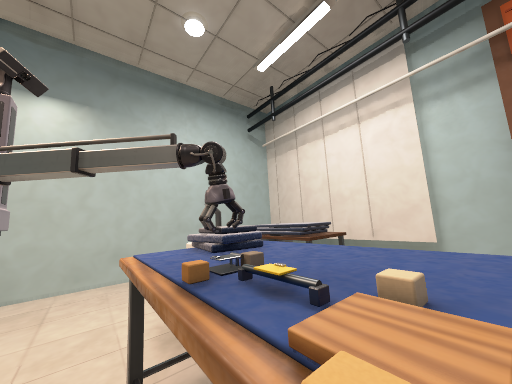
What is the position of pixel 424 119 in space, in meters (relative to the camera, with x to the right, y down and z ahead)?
(2.764, -1.189, 3.431)

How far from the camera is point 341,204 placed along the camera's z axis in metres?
4.366

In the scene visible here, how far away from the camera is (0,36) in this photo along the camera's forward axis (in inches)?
126.58

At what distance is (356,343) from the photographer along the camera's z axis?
222 millimetres

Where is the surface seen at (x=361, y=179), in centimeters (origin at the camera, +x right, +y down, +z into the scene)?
(204.9, -24.3, 406.2)

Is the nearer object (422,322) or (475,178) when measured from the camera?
(422,322)

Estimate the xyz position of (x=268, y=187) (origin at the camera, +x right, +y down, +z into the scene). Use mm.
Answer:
(371, -134, 6210)

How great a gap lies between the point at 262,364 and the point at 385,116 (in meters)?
4.502

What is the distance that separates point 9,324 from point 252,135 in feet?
18.244

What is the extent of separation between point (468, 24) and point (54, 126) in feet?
21.649

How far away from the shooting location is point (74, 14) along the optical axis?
3255 millimetres

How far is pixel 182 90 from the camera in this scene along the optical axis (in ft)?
16.240

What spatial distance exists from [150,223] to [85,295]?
4.726ft

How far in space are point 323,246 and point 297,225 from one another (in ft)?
5.852

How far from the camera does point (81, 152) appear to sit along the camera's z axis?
25.56 inches

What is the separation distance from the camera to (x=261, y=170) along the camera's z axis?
20.126 ft

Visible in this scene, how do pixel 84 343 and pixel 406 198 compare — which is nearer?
pixel 84 343

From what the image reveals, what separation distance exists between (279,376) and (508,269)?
2.235 feet

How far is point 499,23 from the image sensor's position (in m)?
2.722

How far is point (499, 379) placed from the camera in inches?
6.50

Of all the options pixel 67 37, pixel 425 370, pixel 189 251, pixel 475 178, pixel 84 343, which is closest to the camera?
pixel 425 370

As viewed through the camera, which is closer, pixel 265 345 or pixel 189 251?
pixel 265 345

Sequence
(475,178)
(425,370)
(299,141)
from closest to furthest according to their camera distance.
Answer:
(425,370), (475,178), (299,141)
